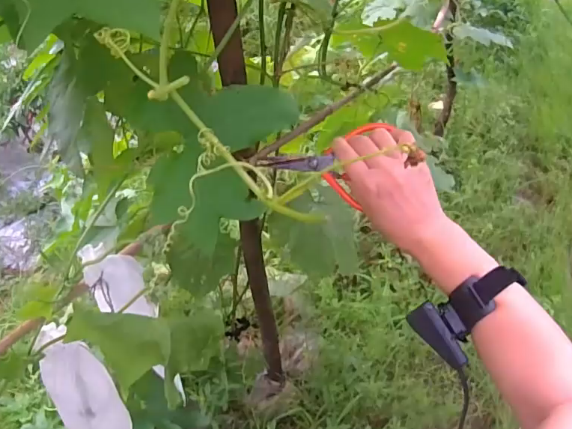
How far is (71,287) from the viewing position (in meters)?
0.498

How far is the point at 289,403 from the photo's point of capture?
1334 millimetres

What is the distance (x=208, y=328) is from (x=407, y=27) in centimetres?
73.3

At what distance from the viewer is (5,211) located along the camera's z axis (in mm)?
2015

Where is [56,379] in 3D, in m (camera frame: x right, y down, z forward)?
(-0.292, 0.208, 0.510)

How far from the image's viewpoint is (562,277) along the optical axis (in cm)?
167.2

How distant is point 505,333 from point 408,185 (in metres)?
0.154

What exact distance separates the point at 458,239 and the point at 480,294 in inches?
2.27

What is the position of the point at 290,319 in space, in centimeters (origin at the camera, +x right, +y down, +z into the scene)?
(1.7, 34.1, 148.6)

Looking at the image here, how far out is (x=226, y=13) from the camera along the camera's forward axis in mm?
560

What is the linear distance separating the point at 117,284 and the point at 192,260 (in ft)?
1.192

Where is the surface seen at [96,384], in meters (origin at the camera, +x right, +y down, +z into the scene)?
(-0.255, 0.228, 0.556)

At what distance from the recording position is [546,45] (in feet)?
11.581

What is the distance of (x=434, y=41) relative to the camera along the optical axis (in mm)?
948

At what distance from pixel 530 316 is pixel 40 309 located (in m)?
0.503

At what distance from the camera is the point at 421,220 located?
0.400m

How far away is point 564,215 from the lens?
1920 mm
